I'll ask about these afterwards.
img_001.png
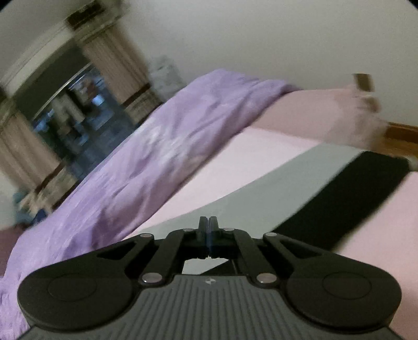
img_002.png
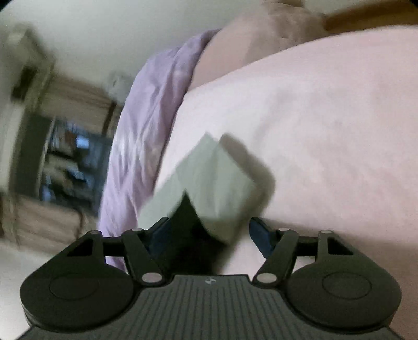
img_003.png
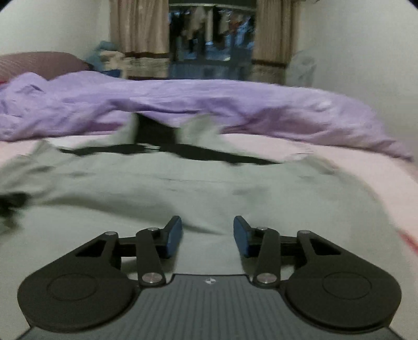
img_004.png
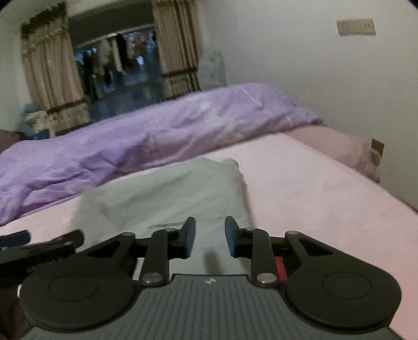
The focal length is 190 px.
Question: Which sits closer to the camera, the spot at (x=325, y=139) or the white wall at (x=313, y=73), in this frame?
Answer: the spot at (x=325, y=139)

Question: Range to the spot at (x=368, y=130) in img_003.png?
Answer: 44.1 cm

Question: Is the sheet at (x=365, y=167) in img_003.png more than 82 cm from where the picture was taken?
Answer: nope

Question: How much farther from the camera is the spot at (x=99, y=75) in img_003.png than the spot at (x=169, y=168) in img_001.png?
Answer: 94.2 cm

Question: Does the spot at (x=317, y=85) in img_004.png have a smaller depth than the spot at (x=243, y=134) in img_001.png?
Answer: nope

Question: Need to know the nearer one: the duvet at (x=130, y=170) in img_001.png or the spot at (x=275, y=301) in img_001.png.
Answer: the spot at (x=275, y=301) in img_001.png

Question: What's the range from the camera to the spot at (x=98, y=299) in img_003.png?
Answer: 4.0 cm

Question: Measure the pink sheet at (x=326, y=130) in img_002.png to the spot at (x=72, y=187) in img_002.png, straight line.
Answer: 310.2 cm

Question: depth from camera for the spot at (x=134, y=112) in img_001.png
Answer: 217.0 cm

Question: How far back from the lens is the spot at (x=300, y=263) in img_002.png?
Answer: 8.9 cm

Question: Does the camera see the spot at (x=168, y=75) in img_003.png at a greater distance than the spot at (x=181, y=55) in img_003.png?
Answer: nope

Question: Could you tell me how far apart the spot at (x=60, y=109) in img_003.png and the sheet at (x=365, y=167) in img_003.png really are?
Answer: 81.2 cm

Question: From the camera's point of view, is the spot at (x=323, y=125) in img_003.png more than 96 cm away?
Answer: nope

